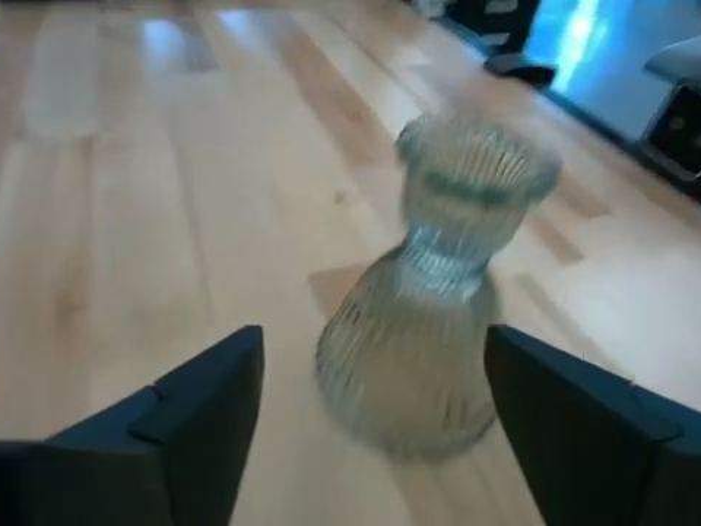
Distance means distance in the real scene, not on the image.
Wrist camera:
the spot at pixel [291, 135] to the spot at pixel [690, 202] straight line - 249 millimeters.
the spot at pixel [630, 469] to the spot at pixel [313, 459] straight line - 109 millimeters.
estimated 3D distance, the spot at pixel [685, 345] to the spot at pixel [602, 469] - 172 millimeters.
